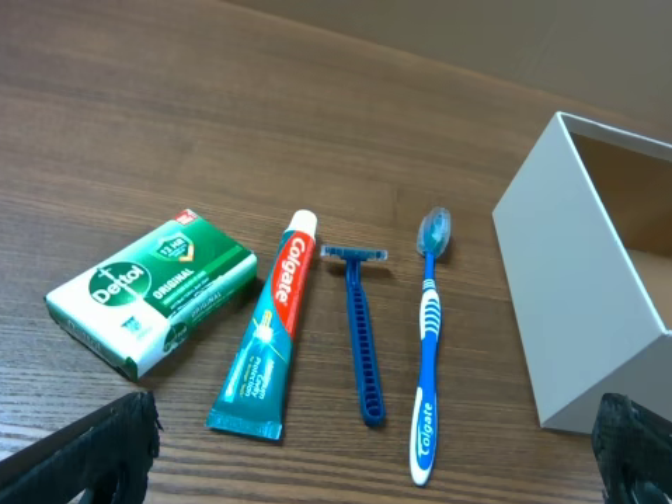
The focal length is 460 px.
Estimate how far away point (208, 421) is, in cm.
21.2
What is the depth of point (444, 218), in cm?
33.1
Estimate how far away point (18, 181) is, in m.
0.278
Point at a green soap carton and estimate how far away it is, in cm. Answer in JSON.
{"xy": [129, 308], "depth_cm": 21.3}
